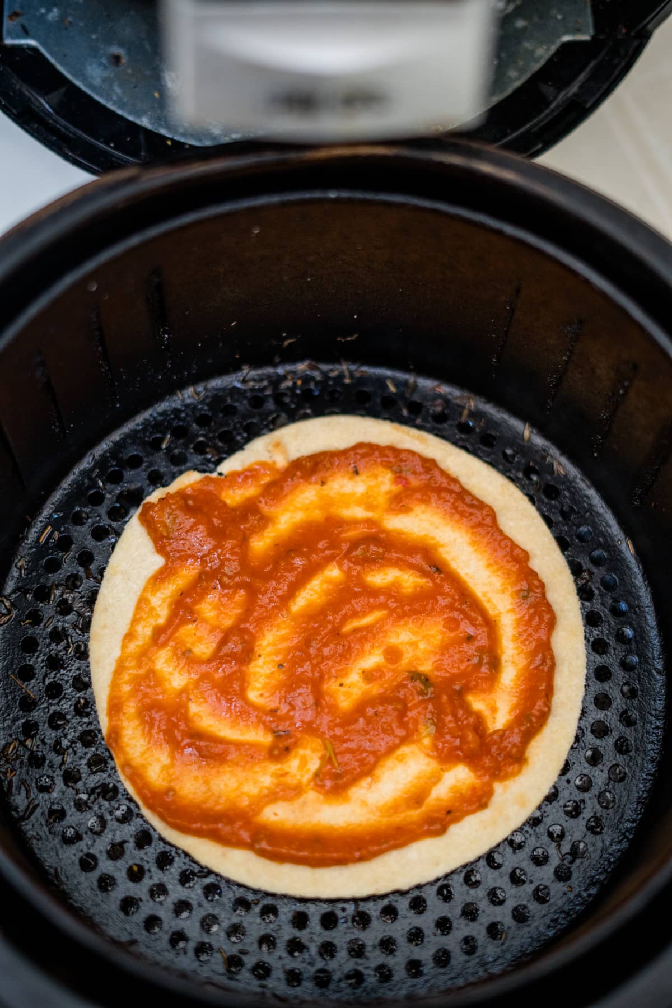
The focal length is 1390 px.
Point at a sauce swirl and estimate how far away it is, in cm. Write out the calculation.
Location: (327, 658)
Edges: (110, 746), (536, 577)
Apparent size = √((536 − 110)² + (746 − 577)²) = 458 px
Real size ≈ 15.0 cm
Distance from the camera = focal length × real size / apparent size = 1390 × 15.0 / 458 = 45.5 cm
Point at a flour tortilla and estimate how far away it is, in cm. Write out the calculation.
Location: (505, 794)
Edges: (243, 452), (481, 851)
Apparent size = √((481 − 243)² + (851 − 452)²) = 465 px
Real size ≈ 15.3 cm
Distance from the camera = focal length × real size / apparent size = 1390 × 15.3 / 465 = 45.7 cm
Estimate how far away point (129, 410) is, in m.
0.49
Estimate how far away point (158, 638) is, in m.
0.46
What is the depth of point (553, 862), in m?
0.44
